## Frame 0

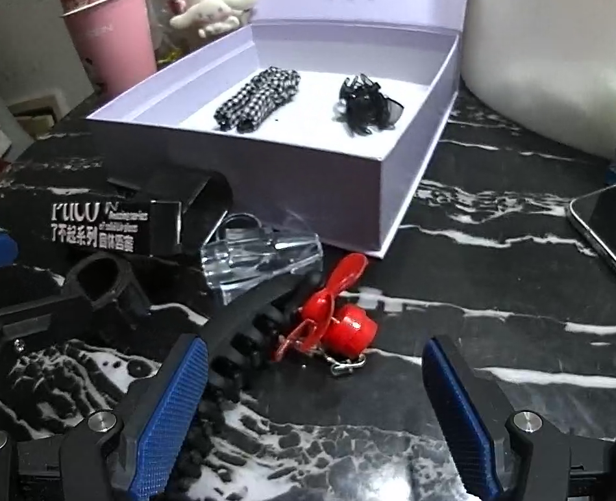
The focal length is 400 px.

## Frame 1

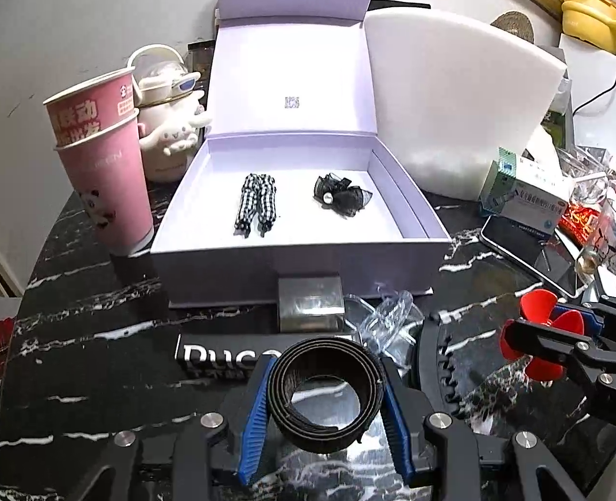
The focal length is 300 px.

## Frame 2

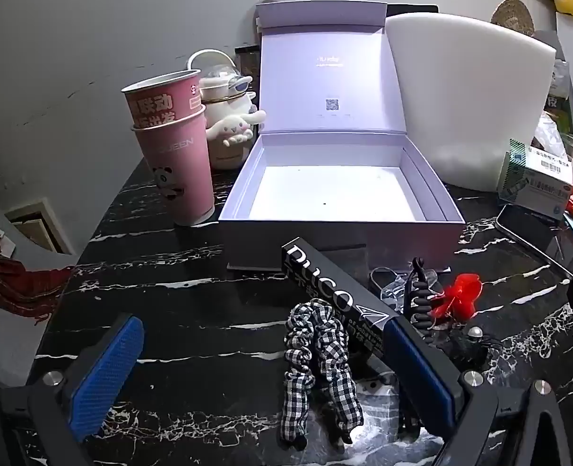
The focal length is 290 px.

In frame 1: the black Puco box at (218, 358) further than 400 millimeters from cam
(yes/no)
no

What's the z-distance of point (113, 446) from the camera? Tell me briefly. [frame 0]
Looks like 71 millimeters.

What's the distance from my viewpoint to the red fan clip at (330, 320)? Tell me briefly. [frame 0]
Close to 156 millimeters.

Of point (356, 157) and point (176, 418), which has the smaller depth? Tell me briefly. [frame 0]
Should be point (176, 418).

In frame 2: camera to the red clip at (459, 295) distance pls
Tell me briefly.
It's 203 millimeters away.

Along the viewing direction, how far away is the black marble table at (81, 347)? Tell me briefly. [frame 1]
Roughly 187 millimeters from the viewpoint.

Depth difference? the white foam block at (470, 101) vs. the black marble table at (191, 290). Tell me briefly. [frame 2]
That's about 52 millimeters.

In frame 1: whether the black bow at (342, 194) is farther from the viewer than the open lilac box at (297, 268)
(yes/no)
yes

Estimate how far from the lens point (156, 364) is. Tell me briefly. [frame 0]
About 173 millimeters.

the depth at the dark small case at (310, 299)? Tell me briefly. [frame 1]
192 millimeters.

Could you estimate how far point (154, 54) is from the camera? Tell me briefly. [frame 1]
Point (154, 54) sits about 296 millimeters away.

